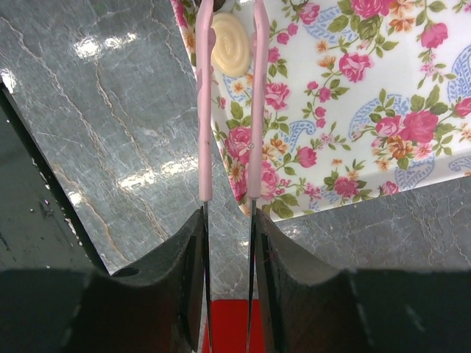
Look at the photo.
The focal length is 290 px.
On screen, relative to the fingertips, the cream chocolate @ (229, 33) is higher.
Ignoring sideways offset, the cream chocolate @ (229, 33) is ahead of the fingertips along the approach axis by 0.091 m.
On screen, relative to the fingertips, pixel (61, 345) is lower.
